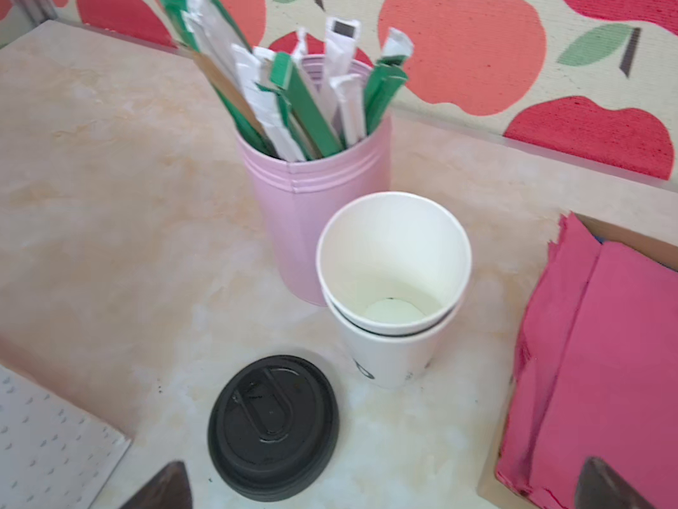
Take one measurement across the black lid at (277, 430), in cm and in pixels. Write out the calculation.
Physical size ~ 8.4 cm
Edge pixels: (229, 382), (319, 472)
Size in the image = sqrt((319 - 229)**2 + (472 - 382)**2) = 127 px
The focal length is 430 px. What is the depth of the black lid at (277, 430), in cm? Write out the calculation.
Depth = focal length * physical size / size in the image = 430 * 8.4 / 127 = 28.4 cm
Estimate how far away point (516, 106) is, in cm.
49.3
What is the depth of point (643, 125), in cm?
45.3
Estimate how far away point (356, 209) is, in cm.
26.4
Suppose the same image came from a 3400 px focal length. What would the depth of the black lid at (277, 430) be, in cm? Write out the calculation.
Depth = focal length * physical size / size in the image = 3400 * 8.4 / 127 = 224.9 cm
